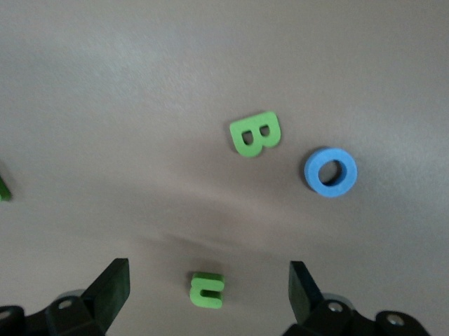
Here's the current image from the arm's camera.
I need the width of the small green plastic letter at pixel <267, 119>.
0.031 m
How far away does the small green plastic letter at pixel <267, 119> sit from the point where this was shot?
0.175 m
